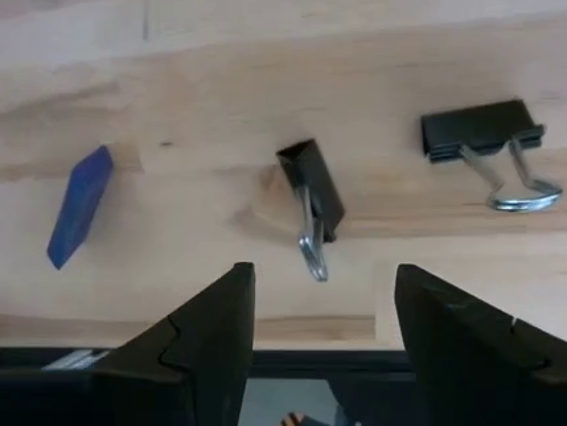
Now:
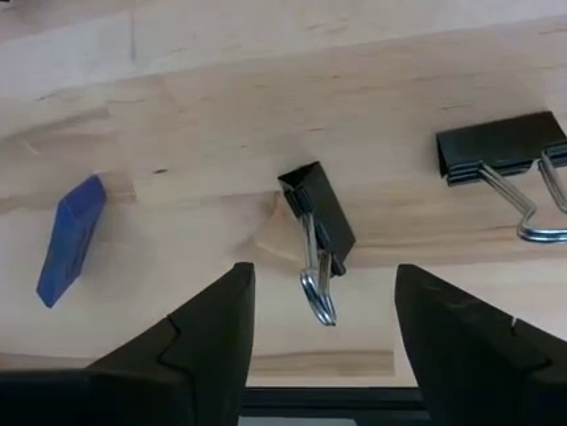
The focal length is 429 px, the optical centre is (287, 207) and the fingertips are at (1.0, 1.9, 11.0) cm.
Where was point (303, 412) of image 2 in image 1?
[286, 373]
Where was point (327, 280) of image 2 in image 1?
[320, 243]
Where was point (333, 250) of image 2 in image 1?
[325, 219]
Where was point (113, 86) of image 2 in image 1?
[124, 62]
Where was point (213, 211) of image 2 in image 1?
[214, 181]
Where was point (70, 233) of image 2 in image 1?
[80, 201]
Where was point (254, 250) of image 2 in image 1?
[252, 219]
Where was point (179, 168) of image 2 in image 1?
[184, 141]
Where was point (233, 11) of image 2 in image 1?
out of view
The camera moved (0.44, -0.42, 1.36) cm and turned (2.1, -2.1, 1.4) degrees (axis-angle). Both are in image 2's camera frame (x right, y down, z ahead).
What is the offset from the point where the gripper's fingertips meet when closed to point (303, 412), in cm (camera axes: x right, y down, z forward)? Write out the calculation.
Match in image 1: (286, 373)
Lens distortion: small
With the camera's turn undone = (286, 373) rotated by (-2.1, 2.1, -1.4) degrees = (306, 391)
Shift in y = 391 - 412 = -21 px
Pixels from centre = 391 - 207 = 184 px
Depth = (focal length × move down - pixels from centre × move ahead) / shift = (429 × (-0.42) - 184 × 1.36) / (-21) = (-180.18 - 250.24) / (-21) = -430.42 / (-21) = 20.5 cm
Right of the camera = (x - centre x) × depth / focal length = (303 - 287) × 20.5 / 429 = 0.8 cm
Down from the camera = (y - centre y) × depth / focal length = (412 - 207) × 20.5 / 429 = 9.8 cm
From the fingertips = (right, down, depth) - fingertips = (0.8, 9.8, 20.5) - (1.0, 1.9, 11.0) = (-0.2, 7.9, 9.5) cm
Between the fingers? no
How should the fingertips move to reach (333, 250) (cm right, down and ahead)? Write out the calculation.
Match in image 1: (325, 219)
Lens distortion: small
With the camera's turn undone = (325, 219) rotated by (-2.1, 2.1, -1.4) degrees = (341, 234)
Shift in y = 234 - 250 = -16 px
Pixels from centre = 234 - 207 = 27 px
Depth = (focal length × move down - pixels from centre × move ahead) / shift = (429 × (-0.42) - 27 × 1.36) / (-16) = (-180.18 - 36.72) / (-16) = -216.9 / (-16) = 13.6 cm
Right of the camera = (x - centre x) × depth / focal length = (333 - 287) × 13.6 / 429 = 1.5 cm
Down from the camera = (y - centre y) × depth / focal length = (250 - 207) × 13.6 / 429 = 1.4 cm
From the fingertips = (right, down, depth) - fingertips = (1.5, 1.4, 13.6) - (1.0, 1.9, 11.0) = (0.5, -0.5, 2.6) cm
Between the fingers? no
